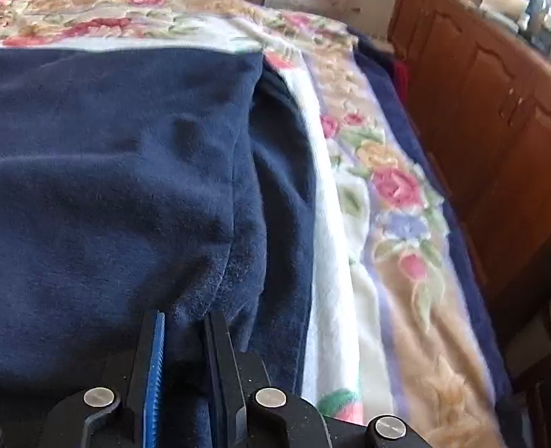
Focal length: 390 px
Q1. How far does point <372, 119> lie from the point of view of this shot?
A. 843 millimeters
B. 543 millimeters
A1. A

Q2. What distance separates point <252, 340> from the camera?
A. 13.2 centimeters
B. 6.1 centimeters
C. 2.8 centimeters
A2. A

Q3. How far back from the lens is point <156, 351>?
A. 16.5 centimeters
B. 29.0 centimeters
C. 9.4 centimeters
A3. C

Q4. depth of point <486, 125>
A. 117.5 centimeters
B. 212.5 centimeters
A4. A

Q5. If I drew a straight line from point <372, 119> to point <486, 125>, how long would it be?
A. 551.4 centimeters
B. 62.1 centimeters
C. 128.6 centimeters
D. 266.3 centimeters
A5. B

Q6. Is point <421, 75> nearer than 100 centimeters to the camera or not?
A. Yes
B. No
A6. B

